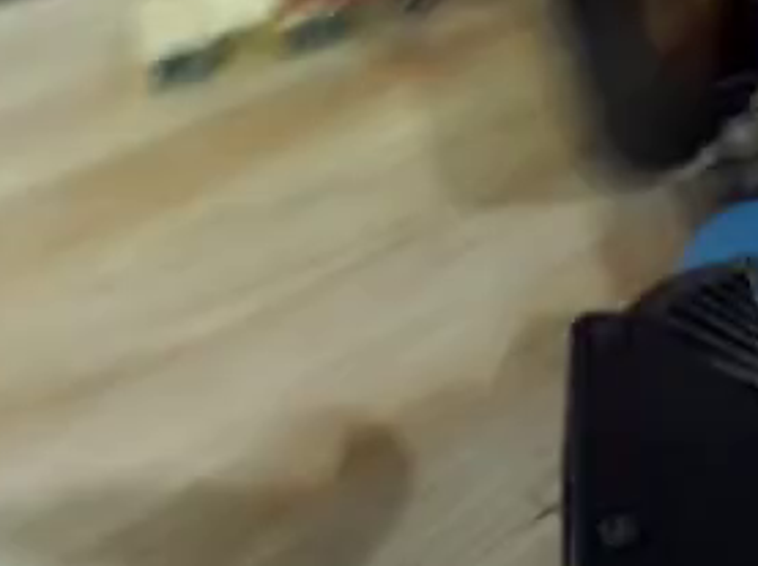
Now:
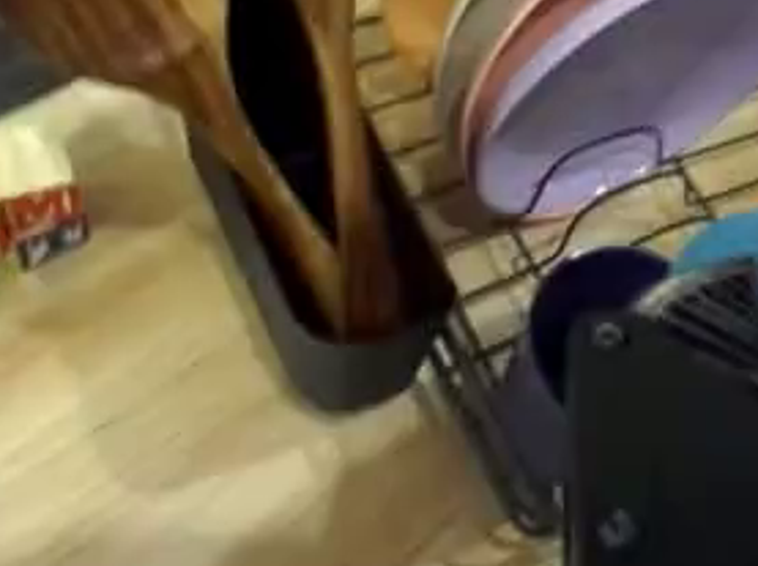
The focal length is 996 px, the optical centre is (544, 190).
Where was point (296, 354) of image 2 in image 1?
[639, 96]
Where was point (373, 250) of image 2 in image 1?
[708, 29]
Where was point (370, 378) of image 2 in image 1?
[690, 132]
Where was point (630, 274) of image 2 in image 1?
out of view
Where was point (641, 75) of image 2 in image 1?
out of view
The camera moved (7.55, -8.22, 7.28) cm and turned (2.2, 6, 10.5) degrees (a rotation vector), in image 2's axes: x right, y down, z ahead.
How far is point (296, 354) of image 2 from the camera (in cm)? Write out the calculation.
In image 1: (639, 96)
Lens distortion: small
Without the rotation = (639, 96) rotated by (-2.2, -6, -10.5) degrees = (520, 128)
Parallax in y = 128 − 354 = -226 px
Pixels from centre = 128 − 190 = -62 px
Depth = (focal length × move down − pixels from centre × move ahead) ÷ parallax = (996 × (-8.22) − (-62) × 7.28) ÷ (-226) = (-8187.12 − (-451.36)) ÷ (-226) = -7735.76 ÷ (-226) = 34.2 cm
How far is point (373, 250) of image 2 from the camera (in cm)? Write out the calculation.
In image 1: (708, 29)
Lens distortion: small
Without the rotation = (708, 29) rotated by (-2.2, -6, -10.5) degrees = (574, 52)
Parallax in x = 574 − 373 = 201 px
Pixels from centre = 574 − 544 = 30 px
Depth = (focal length × move right − pixels from centre × move ahead) ÷ parallax = (996 × 7.55 − 30 × 7.28) ÷ 201 = (7519.8 − 218.4) ÷ 201 = 7301.4 ÷ 201 = 36.3 cm
